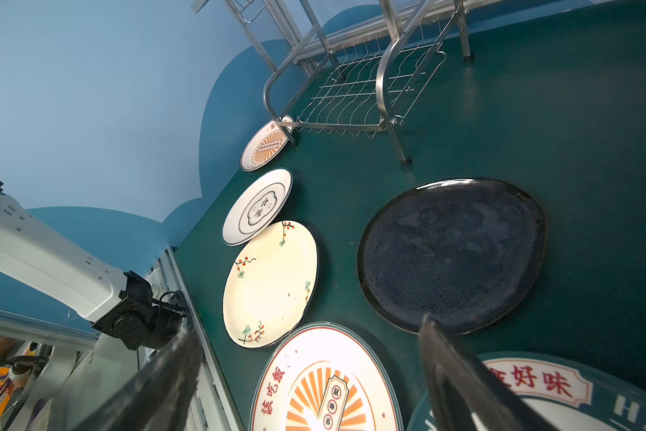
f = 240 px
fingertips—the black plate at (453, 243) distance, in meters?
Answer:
Measured from the fingertips, the black plate at (453, 243) is 0.247 meters away.
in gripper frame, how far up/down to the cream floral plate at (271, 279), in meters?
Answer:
The gripper's vertical error to the cream floral plate at (271, 279), expressed in its own frame, is 0.210 meters down.
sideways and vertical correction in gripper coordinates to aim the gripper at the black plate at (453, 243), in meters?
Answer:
To line the gripper up with the black plate at (453, 243) in its own frame, it should move 0.172 meters right and 0.079 meters down.
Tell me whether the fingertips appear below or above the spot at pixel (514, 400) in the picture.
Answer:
The fingertips appear above the spot at pixel (514, 400) in the picture.
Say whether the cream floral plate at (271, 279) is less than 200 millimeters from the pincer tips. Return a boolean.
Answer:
False
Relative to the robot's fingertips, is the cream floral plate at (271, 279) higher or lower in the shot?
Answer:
The cream floral plate at (271, 279) is higher in the shot.
